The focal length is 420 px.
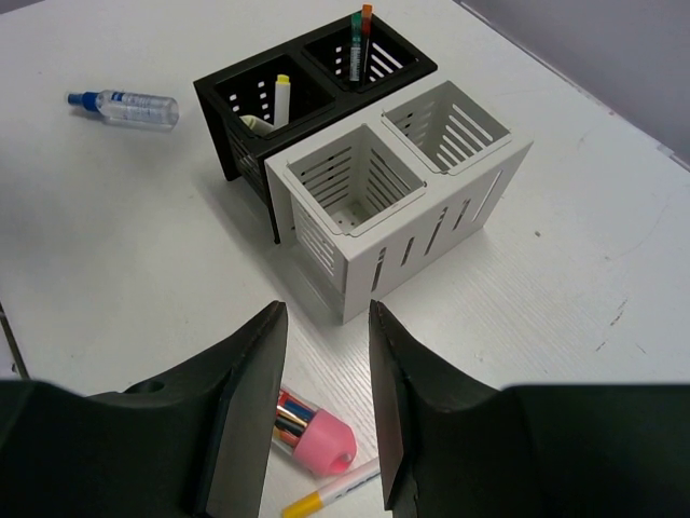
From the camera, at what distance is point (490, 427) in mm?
39

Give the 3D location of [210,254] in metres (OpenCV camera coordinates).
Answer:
(-0.136, -0.011, 0.426)

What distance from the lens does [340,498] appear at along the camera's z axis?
0.329 metres

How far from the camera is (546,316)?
1.328 ft

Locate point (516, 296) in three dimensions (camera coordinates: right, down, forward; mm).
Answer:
(169, 30, 414)

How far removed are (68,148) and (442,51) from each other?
496mm

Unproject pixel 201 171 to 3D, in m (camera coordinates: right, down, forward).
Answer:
(-0.163, -0.106, 0.476)

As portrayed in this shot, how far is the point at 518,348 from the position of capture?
389 millimetres

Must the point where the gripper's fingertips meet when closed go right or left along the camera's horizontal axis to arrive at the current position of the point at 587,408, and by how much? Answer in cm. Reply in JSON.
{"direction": "right", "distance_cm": 2.5}

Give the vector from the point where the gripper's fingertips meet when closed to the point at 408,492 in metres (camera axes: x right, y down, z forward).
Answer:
(0.017, 0.024, -0.075)

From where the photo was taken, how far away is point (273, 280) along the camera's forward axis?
16.35 inches

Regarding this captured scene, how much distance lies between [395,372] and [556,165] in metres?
0.493

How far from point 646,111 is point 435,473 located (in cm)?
64.6

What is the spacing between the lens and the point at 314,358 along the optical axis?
14.96 inches

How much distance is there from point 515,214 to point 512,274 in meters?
0.076

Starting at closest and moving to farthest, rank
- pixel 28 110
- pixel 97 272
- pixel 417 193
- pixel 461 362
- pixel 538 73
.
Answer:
pixel 417 193 < pixel 461 362 < pixel 97 272 < pixel 28 110 < pixel 538 73

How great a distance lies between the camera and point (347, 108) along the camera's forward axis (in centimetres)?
34.6

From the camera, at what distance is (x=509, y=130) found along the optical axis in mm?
341

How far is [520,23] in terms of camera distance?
0.615 m

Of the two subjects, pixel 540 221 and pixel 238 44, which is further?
pixel 238 44

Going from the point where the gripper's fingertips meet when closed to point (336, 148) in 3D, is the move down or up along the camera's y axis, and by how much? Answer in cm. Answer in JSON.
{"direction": "up", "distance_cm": 11.0}

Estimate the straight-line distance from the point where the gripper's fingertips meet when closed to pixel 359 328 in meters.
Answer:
0.249

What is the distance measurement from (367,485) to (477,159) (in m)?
0.270

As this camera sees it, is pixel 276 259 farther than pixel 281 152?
Yes

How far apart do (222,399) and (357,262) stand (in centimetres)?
22.4

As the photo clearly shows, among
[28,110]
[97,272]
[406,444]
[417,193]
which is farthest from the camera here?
[28,110]

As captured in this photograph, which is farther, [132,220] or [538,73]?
[538,73]
